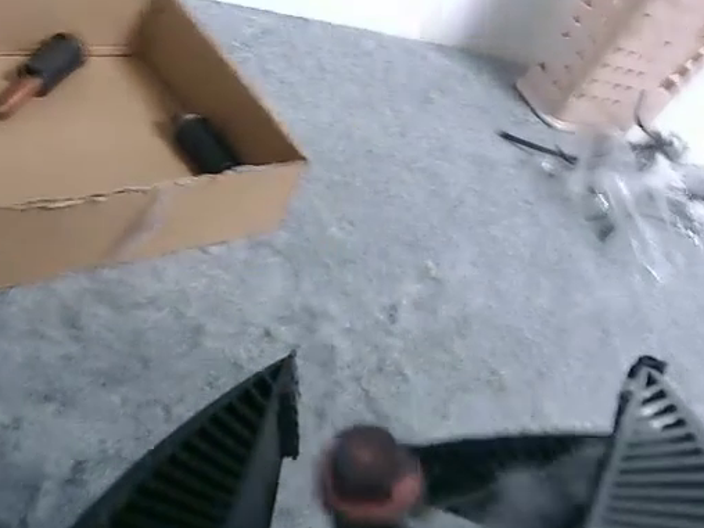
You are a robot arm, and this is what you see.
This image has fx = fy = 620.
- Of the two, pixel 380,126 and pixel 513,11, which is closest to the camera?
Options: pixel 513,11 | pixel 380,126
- pixel 380,126
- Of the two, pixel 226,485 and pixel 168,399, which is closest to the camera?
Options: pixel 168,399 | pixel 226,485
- pixel 226,485
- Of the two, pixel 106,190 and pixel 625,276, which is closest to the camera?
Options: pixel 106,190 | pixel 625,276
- pixel 106,190
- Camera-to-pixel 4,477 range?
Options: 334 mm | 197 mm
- 197 mm
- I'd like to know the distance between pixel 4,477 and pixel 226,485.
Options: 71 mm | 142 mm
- 142 mm
